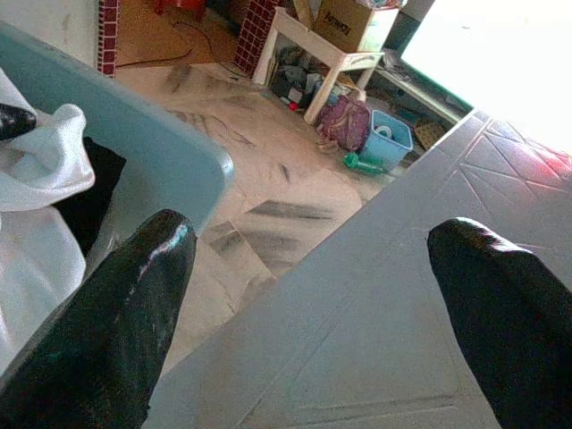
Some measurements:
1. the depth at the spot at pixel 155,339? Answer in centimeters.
7.5 cm
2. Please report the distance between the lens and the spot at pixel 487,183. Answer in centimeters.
37.4 cm
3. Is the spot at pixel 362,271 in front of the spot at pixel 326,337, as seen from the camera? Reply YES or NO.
NO
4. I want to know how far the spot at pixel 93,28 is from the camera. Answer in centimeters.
116.4 cm
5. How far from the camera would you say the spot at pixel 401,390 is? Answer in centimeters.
15.5 cm
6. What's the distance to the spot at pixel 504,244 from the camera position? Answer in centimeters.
8.1 cm
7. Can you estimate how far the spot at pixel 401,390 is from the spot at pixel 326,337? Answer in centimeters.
3.8 cm
